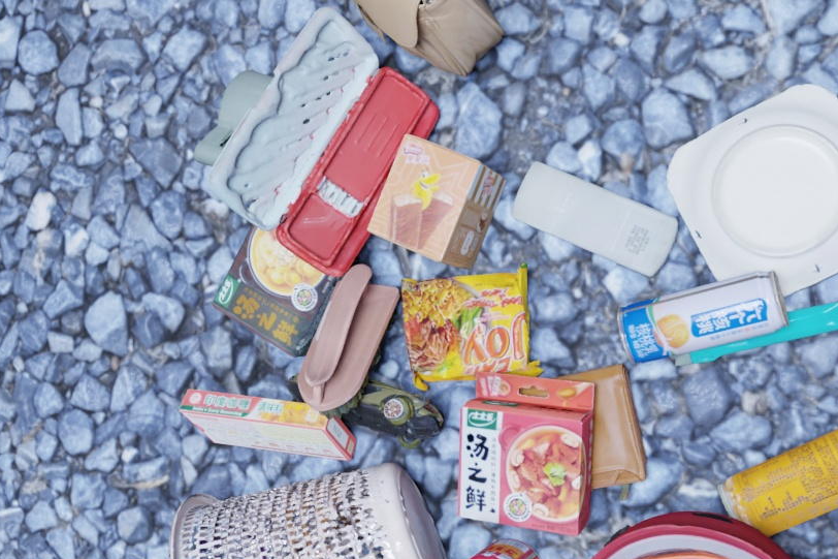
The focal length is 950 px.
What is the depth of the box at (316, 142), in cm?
85.5
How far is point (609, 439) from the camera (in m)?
0.845
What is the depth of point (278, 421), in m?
0.909
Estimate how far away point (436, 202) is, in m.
0.830
